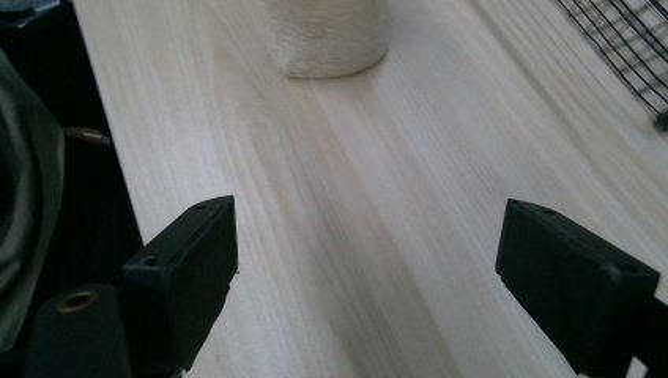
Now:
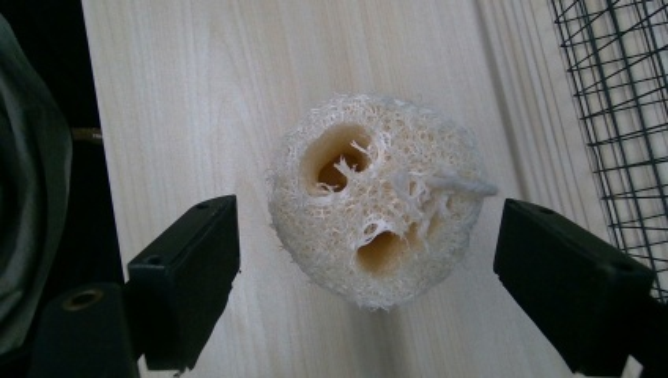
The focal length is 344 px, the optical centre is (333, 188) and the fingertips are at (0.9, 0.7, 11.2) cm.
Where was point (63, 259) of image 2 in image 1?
[62, 236]
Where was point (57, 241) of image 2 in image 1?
[54, 218]
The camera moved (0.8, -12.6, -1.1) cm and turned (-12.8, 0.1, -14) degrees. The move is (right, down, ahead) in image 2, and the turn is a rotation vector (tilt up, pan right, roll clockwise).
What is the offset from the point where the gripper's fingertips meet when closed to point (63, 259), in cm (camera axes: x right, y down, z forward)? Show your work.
Match in image 1: (62, 236)
Lens distortion: small
Corrected for the turn = (62, 236) rotated by (12.8, -0.1, 14) degrees = (63, 91)
Disparity in y = 91 - 259 = -168 px
Pixels from centre = 91 - 188 = -97 px
Depth = (focal length * move down - pixels from centre * move ahead) / disparity = (344 * (-12.6) - (-97) * (-1.1)) / (-168) = (-4334.4 - 106.7) / (-168) = -4441.1 / (-168) = 26.4 cm
Right of the camera ≈ -21.0 cm
Down from the camera ≈ 5.5 cm
From the fingertips = (right, down, depth) - fingertips = (-21.0, 5.5, 26.4) - (0.9, 0.7, 11.2) = (-21.9, 4.8, 15.2) cm
Between the fingers? no
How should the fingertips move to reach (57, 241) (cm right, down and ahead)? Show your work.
Match in image 1: (54, 218)
Lens distortion: small
Corrected for the turn = (54, 218) rotated by (12.8, -0.1, 14) degrees = (56, 71)
Disparity in y = 71 - 241 = -170 px
Pixels from centre = 71 - 188 = -117 px
Depth = (focal length * move down - pixels from centre * move ahead) / disparity = (344 * (-12.6) - (-117) * (-1.1)) / (-170) = (-4334.4 - 128.7) / (-170) = -4463.1 / (-170) = 26.3 cm
Right of the camera ≈ -21.4 cm
Down from the camera ≈ 4.1 cm
From the fingertips = (right, down, depth) - fingertips = (-21.4, 4.1, 26.3) - (0.9, 0.7, 11.2) = (-22.3, 3.4, 15.1) cm
Between the fingers? no
